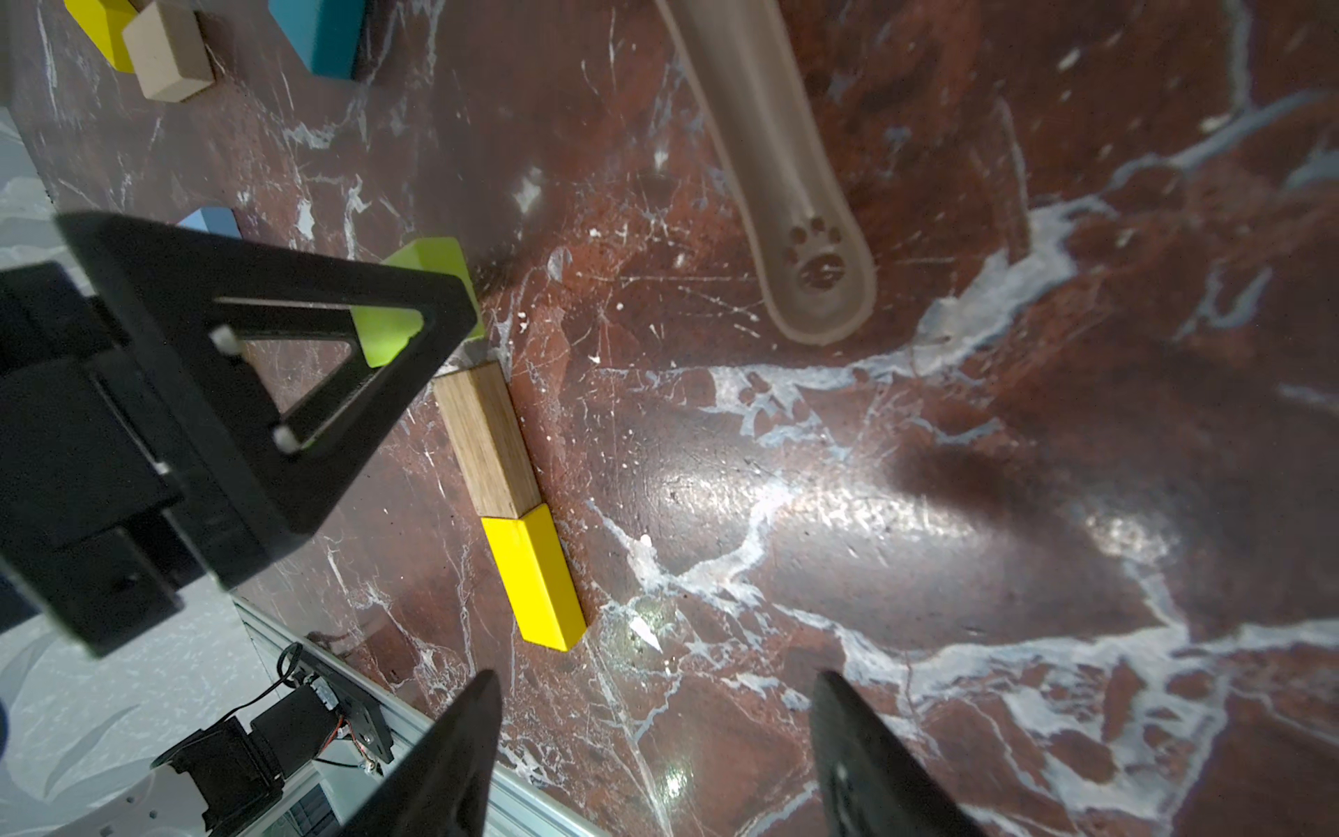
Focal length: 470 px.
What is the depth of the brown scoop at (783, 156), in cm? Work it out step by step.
Actual span ≈ 1.9 cm
Edges: (727, 177), (821, 143)
Span in pixels = √((821 − 727)² + (177 − 143)²) = 100 px
Depth = focal length × actual span / span in pixels = 470 × 1.9 / 100 = 8.9 cm
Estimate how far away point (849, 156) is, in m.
0.105
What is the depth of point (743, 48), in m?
0.091
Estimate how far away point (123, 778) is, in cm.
59.0
